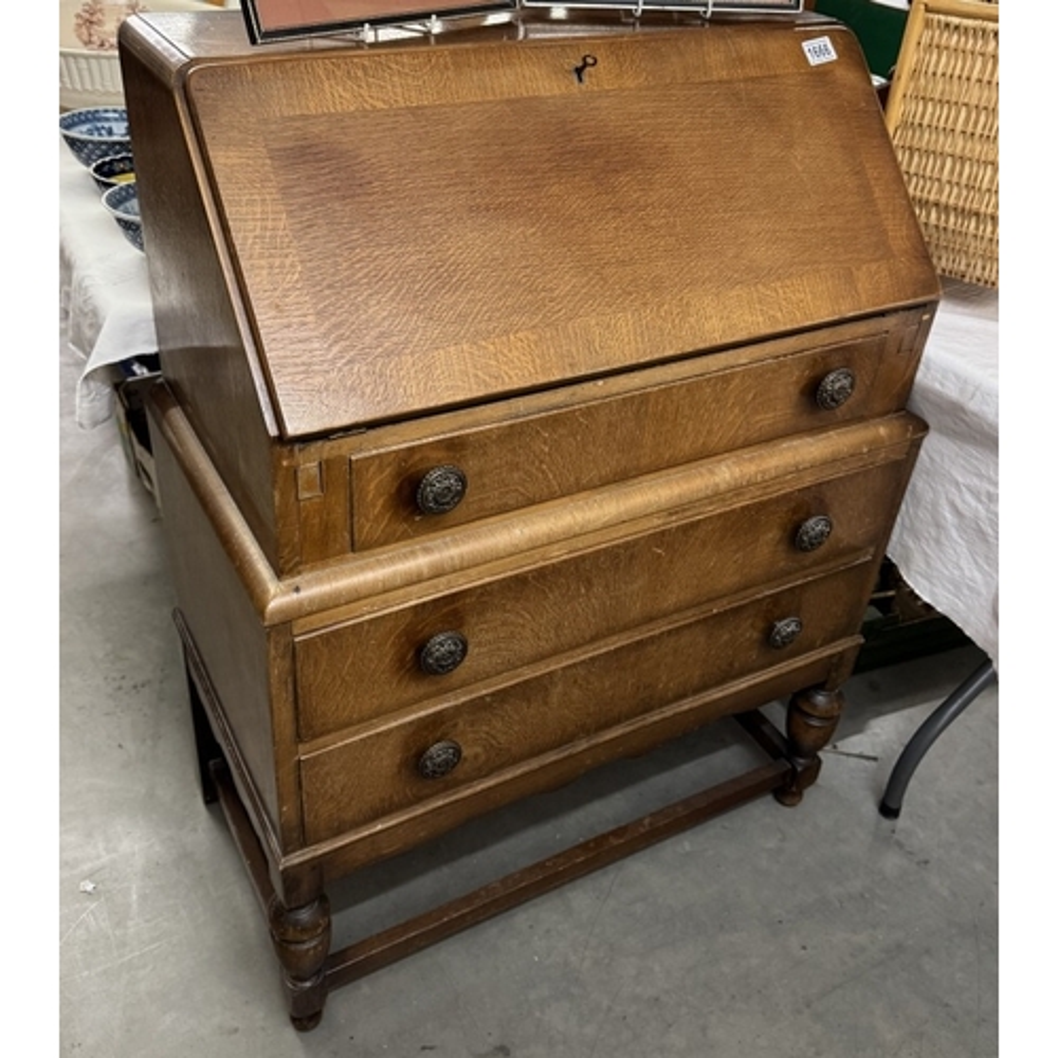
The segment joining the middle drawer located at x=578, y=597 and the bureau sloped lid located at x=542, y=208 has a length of 0.42 m.
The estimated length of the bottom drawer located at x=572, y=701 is 0.69 m.
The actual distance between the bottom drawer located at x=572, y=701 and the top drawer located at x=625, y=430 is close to 0.35 m.
